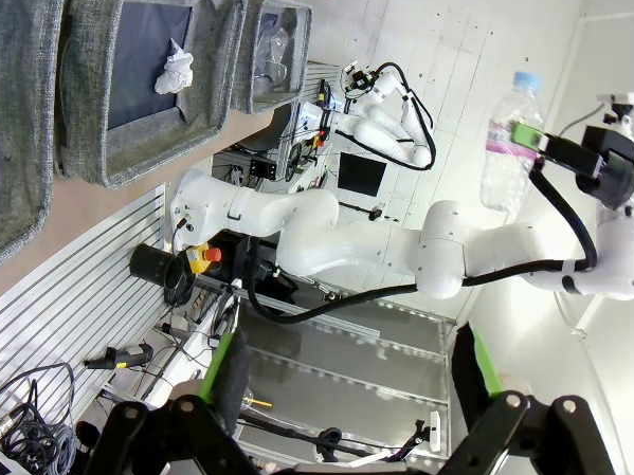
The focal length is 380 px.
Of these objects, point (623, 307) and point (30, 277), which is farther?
point (623, 307)

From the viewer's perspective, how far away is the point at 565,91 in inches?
106.59

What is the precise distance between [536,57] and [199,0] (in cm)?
332.8

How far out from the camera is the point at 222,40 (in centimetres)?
50.1

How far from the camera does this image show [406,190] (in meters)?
3.613

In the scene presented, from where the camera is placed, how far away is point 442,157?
3373mm

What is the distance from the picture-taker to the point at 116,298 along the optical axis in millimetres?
771

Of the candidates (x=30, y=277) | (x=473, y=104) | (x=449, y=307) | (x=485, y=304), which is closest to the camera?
(x=30, y=277)

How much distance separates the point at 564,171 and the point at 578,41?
4.178ft

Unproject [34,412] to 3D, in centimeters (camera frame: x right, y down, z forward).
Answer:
(-49.0, 29.8, 48.2)

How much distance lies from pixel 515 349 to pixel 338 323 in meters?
1.670

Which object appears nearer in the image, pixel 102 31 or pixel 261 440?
pixel 102 31

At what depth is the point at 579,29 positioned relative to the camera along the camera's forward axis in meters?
2.445

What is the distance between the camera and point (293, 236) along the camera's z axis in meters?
0.838

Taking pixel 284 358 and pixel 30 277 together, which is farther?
pixel 284 358

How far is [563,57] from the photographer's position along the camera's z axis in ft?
8.688

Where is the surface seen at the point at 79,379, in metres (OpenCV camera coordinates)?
(-0.501, 0.296, 0.662)

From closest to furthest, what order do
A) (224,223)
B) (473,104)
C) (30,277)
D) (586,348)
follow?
1. (30,277)
2. (224,223)
3. (586,348)
4. (473,104)

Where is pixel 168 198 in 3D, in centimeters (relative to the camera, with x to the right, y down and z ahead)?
(-35.7, -9.4, 87.7)

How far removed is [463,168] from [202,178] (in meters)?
2.988

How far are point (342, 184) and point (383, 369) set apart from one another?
5.515 ft

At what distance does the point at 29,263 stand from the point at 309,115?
5.754ft

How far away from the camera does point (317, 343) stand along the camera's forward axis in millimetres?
3427
